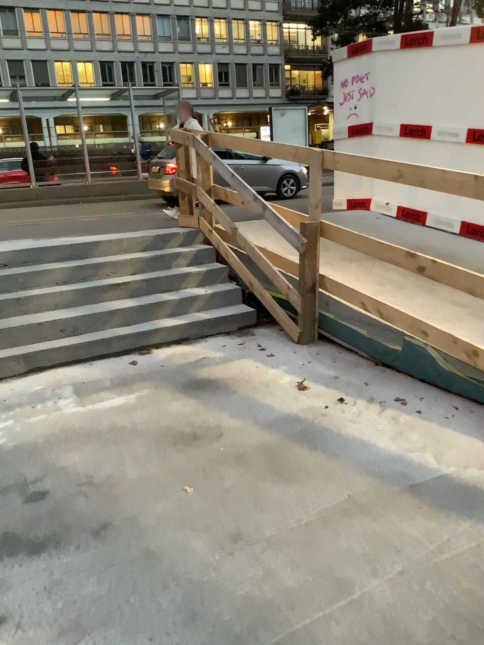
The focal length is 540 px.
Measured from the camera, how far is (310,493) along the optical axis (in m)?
2.38

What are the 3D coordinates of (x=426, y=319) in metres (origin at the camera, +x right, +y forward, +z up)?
(1.20, 3.46, -0.03)

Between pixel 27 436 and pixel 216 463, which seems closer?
pixel 216 463

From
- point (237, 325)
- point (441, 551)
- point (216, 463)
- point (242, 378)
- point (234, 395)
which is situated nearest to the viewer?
point (441, 551)

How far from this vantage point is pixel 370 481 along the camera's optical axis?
2.44 m

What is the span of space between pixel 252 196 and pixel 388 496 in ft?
9.88

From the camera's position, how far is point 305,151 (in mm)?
4109

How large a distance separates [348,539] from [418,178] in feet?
6.73

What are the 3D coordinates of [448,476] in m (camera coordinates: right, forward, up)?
(0.95, 2.44, -0.73)

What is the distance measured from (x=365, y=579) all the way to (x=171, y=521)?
83cm

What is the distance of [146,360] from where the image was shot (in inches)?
171

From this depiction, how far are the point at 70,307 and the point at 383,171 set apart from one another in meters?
2.85

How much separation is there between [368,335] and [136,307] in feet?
6.90

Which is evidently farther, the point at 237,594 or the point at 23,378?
the point at 23,378

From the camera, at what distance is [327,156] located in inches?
152

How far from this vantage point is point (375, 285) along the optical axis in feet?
14.2

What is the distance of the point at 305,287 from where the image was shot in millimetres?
4289

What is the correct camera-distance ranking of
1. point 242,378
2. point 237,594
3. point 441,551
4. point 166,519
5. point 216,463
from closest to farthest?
point 237,594 → point 441,551 → point 166,519 → point 216,463 → point 242,378

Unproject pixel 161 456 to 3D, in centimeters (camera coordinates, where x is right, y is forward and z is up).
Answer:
(-42, 281, -74)

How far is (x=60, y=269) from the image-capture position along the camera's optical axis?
4969 mm

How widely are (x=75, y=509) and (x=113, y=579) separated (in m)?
0.54

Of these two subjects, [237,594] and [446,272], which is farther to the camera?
[446,272]

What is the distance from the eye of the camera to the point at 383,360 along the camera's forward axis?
12.6 feet
